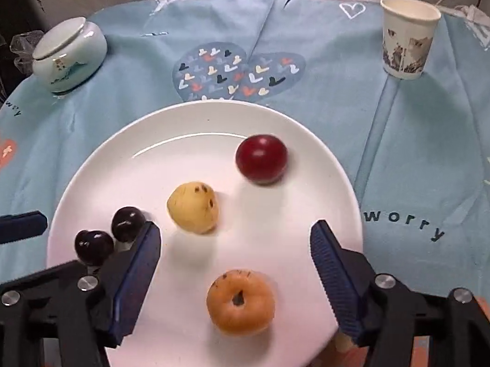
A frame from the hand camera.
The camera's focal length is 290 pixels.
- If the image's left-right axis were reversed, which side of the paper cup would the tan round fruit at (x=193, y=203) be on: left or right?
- right
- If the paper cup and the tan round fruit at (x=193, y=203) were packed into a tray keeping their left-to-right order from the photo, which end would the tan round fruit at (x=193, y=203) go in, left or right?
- left
